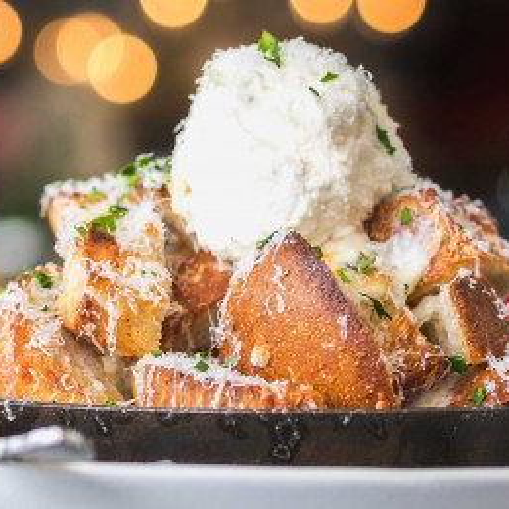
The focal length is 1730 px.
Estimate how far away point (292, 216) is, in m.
0.53
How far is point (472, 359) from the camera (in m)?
0.51
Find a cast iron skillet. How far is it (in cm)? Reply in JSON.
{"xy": [290, 429], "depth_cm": 45.7}
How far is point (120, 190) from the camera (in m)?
0.56
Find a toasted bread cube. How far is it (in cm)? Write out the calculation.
Position in the image: (212, 386)
Edge pixels: (132, 374), (320, 400)
Size in the image = sqrt((320 - 132)^2 + (400 - 374)^2) = 190 px
Physical size: about 5.2 cm
Distance from the camera = focal length * physical size / size in the image = 1730 * 5.2 / 190 = 47.3 cm
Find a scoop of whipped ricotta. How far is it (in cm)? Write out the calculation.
Position in the image: (282, 147)
Edge pixels: (171, 185), (388, 116)
Size in the image = sqrt((388 - 171)^2 + (185 - 116)^2) = 228 px
Physical size: about 7.0 cm
Distance from the camera = focal length * physical size / size in the image = 1730 * 7.0 / 228 = 53.1 cm
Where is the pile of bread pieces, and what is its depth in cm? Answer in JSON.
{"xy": [263, 314], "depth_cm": 49.2}
